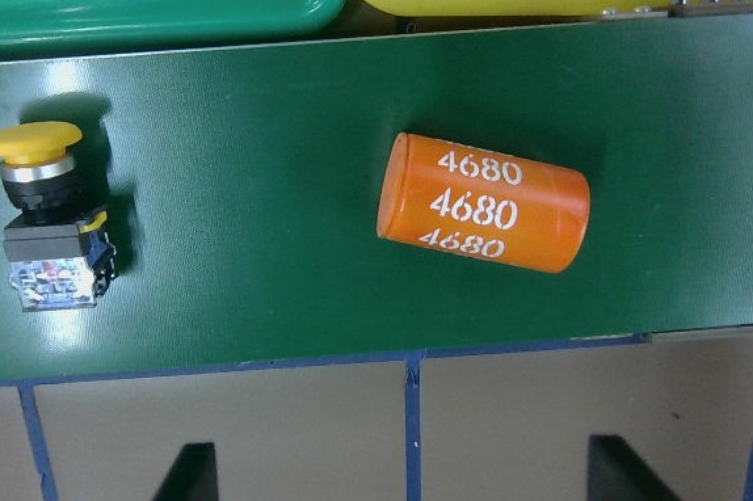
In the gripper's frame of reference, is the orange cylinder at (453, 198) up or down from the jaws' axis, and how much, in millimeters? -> Up by 62mm
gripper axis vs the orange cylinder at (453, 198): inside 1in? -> No
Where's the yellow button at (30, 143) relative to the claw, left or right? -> Left
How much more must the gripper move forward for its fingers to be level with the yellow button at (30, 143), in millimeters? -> 95mm
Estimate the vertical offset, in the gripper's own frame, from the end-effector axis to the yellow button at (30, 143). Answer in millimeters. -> Up by 83mm
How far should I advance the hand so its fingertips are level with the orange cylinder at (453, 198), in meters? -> 0.090m
